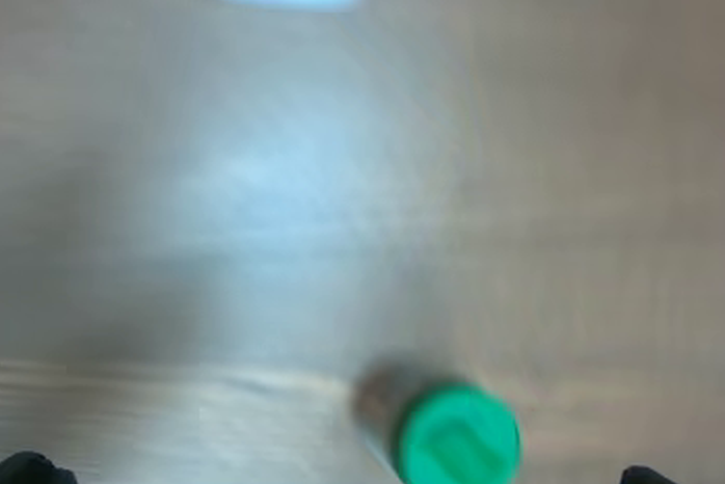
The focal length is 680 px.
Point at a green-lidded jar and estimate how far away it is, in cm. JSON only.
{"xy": [441, 431], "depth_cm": 34.9}
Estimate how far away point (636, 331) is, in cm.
47.7
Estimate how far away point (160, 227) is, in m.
0.392
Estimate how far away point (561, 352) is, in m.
0.462
